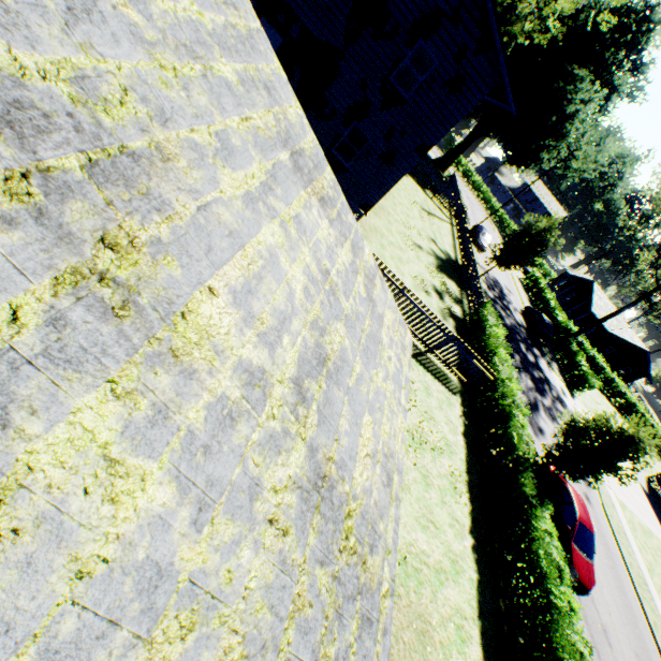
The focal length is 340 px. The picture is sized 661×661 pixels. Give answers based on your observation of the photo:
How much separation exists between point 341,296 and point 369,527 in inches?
79.2

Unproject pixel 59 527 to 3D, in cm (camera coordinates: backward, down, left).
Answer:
(-105, 60, 83)

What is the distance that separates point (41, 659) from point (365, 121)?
664 inches

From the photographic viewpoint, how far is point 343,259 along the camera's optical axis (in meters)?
3.72

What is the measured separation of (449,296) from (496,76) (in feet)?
40.4

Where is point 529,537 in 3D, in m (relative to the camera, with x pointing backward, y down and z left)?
(-10.71, 6.51, -6.27)

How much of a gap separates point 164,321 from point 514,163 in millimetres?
61162

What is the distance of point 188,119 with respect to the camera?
2118 millimetres

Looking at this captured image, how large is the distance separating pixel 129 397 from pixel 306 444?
1.19 metres

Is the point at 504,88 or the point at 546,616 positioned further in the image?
the point at 504,88

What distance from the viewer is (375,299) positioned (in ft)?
13.9

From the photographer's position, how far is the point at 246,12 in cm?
329

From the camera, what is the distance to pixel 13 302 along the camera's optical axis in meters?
1.11

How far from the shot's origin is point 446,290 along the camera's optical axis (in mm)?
23086

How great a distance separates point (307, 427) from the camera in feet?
7.55

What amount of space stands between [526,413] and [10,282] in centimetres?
1728

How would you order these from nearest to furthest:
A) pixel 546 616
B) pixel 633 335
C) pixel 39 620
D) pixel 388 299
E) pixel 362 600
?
1. pixel 39 620
2. pixel 362 600
3. pixel 388 299
4. pixel 546 616
5. pixel 633 335

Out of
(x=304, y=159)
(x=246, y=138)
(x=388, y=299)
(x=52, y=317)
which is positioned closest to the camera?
(x=52, y=317)

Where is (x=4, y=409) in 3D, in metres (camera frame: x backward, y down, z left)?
(-1.02, 0.23, 0.97)

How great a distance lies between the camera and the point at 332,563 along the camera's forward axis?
213 centimetres

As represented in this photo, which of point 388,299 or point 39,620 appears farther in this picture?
point 388,299

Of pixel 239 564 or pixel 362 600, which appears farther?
pixel 362 600

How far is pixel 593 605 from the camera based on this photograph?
1391 centimetres
